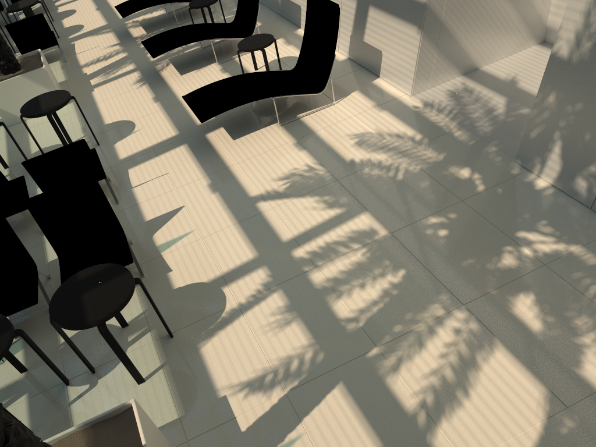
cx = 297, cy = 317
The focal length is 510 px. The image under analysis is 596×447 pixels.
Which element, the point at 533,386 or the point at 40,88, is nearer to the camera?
the point at 533,386

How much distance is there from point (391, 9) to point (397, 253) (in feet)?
12.4

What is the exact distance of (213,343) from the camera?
4417mm

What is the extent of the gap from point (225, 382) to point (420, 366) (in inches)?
61.1

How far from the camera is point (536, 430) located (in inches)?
133

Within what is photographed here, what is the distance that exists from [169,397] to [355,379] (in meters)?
1.51

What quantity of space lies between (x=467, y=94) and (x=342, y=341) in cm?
413

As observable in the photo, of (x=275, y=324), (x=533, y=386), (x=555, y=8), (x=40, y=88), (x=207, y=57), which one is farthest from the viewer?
(x=207, y=57)

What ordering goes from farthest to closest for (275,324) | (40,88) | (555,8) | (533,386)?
(40,88) → (555,8) → (275,324) → (533,386)

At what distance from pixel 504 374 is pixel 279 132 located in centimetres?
442

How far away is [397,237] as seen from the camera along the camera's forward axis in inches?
192

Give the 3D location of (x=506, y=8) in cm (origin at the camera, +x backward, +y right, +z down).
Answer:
(-637, 262, -388)

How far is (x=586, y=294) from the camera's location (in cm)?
404

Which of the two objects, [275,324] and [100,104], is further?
[100,104]

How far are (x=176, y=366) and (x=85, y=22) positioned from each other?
10763 millimetres

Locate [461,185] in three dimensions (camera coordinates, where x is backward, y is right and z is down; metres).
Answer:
(-5.23, 1.69, -1.37)

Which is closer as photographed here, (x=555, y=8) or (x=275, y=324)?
(x=275, y=324)

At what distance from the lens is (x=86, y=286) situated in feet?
13.2

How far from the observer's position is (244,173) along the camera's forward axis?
613 cm

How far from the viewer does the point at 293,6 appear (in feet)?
29.3

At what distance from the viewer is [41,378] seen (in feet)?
14.8

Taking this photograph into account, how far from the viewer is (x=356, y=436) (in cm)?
360

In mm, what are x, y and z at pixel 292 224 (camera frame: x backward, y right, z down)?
(-5312, -58, -979)
